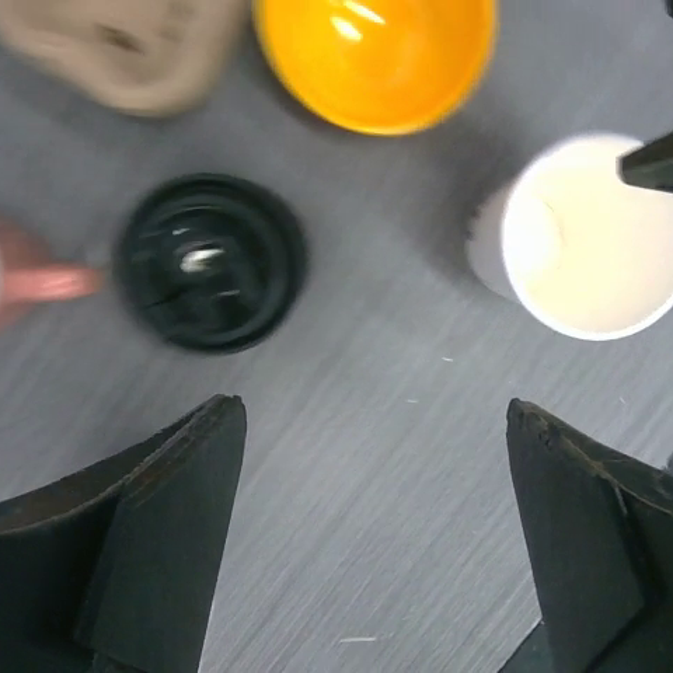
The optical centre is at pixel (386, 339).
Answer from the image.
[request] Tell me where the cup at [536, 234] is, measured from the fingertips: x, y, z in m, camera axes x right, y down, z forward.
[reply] (0.095, -0.083, 0.189)
